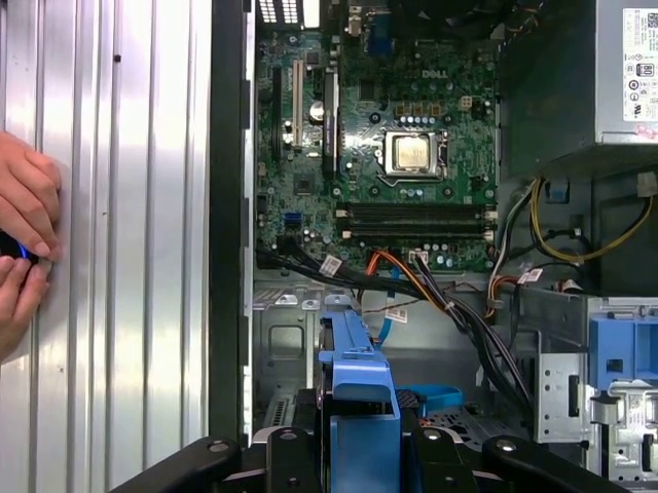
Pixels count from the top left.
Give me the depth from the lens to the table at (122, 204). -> Roughly 43 cm.
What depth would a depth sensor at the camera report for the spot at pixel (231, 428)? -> Roughly 26 cm.
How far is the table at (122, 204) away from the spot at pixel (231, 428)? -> Roughly 29 cm.
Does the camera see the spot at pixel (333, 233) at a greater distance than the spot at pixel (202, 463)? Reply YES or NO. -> YES.
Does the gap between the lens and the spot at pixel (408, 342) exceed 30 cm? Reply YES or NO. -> YES.
